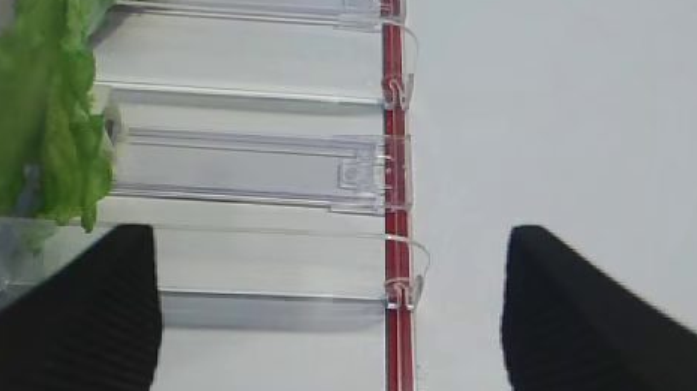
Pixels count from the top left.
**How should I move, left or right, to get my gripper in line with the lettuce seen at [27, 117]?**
left

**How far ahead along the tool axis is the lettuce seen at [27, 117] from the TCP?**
13.9 cm

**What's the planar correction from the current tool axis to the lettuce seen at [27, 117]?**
left 10.9 cm, down 3.1 cm

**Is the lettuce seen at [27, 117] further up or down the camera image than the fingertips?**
up

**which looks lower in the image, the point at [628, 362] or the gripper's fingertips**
the point at [628, 362]

